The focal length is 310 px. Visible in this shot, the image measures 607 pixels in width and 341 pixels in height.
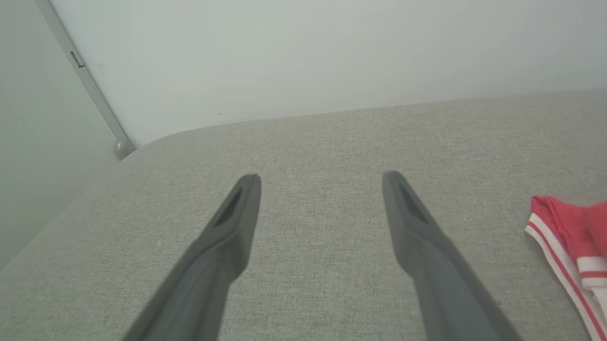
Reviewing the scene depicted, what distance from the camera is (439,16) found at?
0.507m

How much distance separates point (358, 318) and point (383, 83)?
506 mm

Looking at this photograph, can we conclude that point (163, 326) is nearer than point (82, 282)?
Yes

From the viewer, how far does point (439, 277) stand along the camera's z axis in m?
0.065

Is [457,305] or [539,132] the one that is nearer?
[457,305]

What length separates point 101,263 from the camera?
284 mm

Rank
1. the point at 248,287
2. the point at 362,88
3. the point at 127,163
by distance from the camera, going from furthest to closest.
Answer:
the point at 362,88 > the point at 127,163 > the point at 248,287

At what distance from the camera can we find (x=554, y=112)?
31.7cm

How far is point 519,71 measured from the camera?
0.525 metres

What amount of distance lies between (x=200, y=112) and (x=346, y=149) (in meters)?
0.502

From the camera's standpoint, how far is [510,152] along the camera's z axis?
0.272m

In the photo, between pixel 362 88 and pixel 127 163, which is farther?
pixel 362 88

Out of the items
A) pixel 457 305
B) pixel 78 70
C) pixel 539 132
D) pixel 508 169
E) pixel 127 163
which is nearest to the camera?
pixel 457 305

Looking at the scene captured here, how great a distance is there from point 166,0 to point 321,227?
1.913ft

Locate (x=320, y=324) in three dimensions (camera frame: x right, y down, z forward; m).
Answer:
(0.011, 0.094, 0.190)

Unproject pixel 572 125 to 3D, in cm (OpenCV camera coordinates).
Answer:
(28.1, -4.6, 28.6)

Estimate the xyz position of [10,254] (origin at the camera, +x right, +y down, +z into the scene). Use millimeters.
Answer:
(-524, 151, 586)

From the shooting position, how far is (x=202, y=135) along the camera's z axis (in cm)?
47.5

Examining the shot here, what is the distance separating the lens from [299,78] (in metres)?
0.633

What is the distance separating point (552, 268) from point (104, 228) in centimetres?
38.8

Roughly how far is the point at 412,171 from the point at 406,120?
0.121 metres

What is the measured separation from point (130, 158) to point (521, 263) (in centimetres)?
49.9

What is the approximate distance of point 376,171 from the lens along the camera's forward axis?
29.4 centimetres
